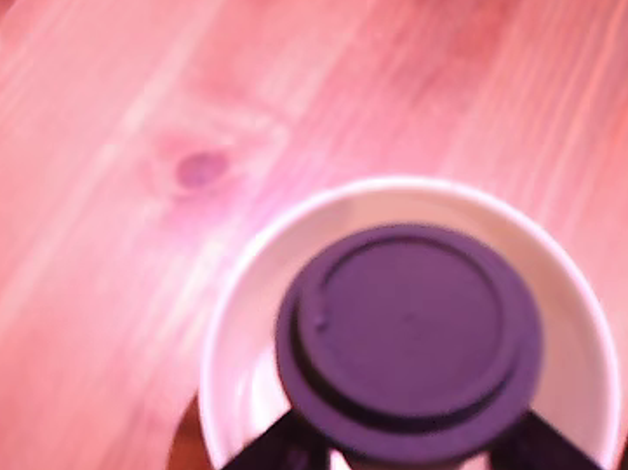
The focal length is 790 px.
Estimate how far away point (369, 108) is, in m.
0.254
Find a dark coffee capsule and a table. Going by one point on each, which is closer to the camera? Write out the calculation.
Dark coffee capsule: at (407, 343), depth ≈ 10.2 cm
Table: at (72, 159), depth ≈ 23.1 cm
Comparison: 10.2 < 23.1
Answer: dark coffee capsule
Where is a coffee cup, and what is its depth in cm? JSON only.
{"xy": [411, 387], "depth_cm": 9.9}
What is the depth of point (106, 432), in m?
0.212
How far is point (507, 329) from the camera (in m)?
0.104
